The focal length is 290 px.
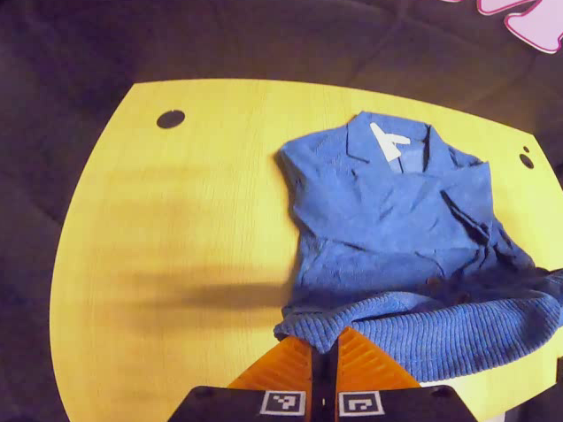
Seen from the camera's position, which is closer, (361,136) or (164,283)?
(164,283)

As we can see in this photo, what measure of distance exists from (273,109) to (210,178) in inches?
7.98

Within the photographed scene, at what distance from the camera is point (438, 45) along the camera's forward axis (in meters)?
0.393

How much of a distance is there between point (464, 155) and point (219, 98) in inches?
20.77

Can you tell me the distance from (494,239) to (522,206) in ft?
0.716

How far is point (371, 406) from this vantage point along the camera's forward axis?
0.062m

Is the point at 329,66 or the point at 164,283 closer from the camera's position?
the point at 164,283

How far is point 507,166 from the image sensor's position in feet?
1.767

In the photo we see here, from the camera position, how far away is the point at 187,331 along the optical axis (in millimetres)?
319

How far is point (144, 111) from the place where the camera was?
1.588 ft

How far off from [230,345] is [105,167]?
1.246 feet

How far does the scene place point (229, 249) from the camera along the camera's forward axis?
14.90 inches

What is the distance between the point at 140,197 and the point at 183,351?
0.853ft

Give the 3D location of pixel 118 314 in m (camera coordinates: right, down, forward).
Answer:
(-0.232, 0.154, 0.320)

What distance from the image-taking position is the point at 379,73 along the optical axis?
1.683 ft

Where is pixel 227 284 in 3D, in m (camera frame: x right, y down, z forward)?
(-0.072, 0.108, 0.356)

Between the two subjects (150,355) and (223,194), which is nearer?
(150,355)

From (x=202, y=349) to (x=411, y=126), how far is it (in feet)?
1.935

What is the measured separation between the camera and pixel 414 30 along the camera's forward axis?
368mm

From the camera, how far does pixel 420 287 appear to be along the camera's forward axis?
0.350 metres

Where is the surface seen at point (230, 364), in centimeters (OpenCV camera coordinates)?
(-7.0, 21.3, 30.2)
